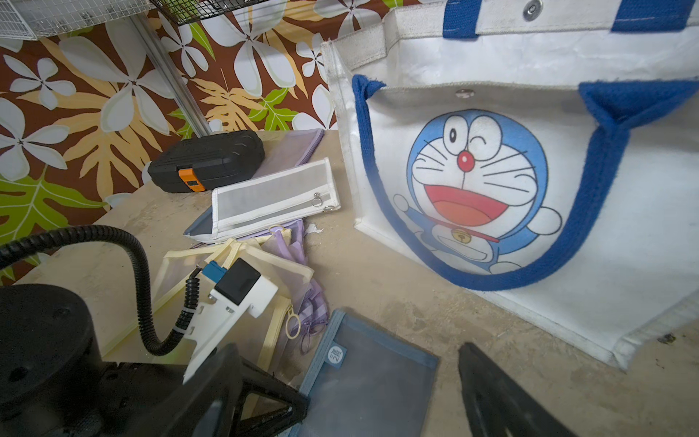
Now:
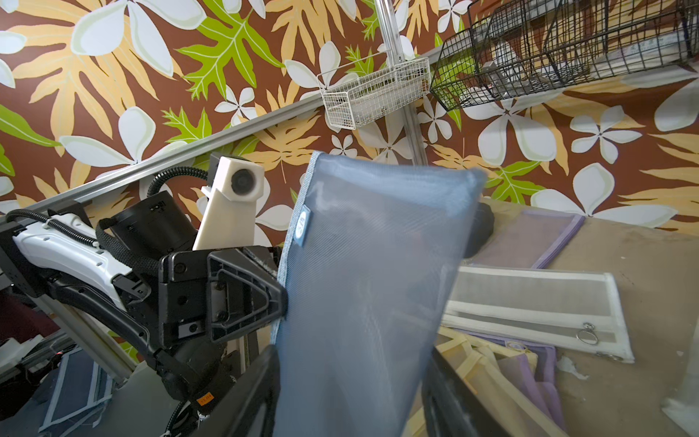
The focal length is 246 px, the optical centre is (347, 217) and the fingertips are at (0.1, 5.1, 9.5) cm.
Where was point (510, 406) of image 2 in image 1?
[267, 266]
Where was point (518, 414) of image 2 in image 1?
[270, 268]
